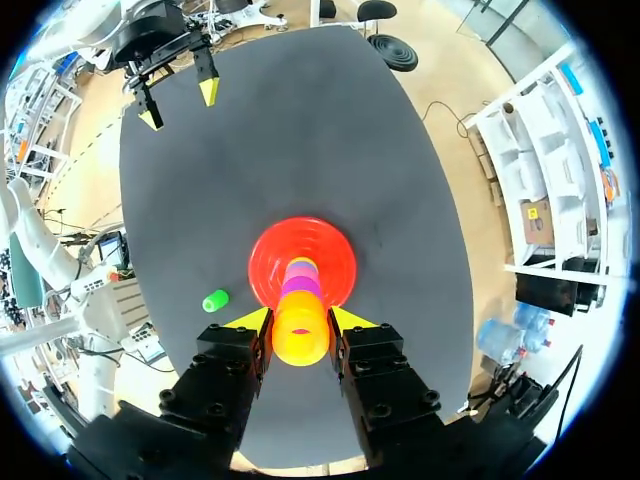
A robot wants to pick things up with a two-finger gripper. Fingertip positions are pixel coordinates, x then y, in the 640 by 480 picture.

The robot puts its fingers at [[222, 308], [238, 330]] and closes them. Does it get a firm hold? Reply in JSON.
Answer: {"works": false, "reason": "finger_hits_object"}

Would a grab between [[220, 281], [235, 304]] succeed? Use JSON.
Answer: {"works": false, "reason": "misses"}

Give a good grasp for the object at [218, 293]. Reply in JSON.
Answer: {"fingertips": [[209, 288], [225, 311]]}

